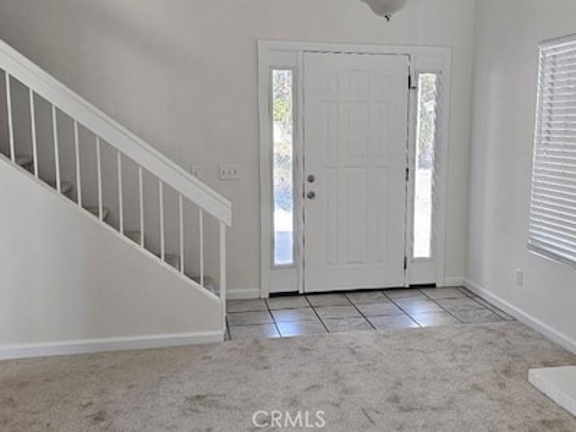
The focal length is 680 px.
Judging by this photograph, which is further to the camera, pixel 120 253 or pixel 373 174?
pixel 373 174

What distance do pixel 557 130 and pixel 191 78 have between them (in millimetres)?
2569

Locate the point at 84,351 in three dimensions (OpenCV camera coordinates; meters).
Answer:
(-1.19, 0.79, 4.05)

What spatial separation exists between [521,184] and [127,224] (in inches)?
111

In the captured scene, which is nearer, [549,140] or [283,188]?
[549,140]

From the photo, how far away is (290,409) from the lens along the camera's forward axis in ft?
10.6

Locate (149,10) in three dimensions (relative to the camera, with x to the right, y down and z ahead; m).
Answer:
(-0.97, -1.45, 4.85)

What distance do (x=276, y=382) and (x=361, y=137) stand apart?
236 centimetres

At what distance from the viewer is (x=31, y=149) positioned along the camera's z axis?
4.84 metres

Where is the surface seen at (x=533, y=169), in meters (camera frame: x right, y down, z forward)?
(1.62, -0.30, 4.35)

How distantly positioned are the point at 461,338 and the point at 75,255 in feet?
7.80

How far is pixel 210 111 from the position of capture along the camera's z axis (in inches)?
198

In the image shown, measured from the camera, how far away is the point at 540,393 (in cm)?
334

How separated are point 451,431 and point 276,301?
2398mm

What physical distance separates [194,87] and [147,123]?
42 centimetres

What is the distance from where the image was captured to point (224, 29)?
4954mm

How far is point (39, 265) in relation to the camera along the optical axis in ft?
12.9

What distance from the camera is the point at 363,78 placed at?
520 centimetres

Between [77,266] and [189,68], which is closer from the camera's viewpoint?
[77,266]

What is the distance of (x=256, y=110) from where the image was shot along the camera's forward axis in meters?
5.08

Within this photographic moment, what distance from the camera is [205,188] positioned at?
4118 mm
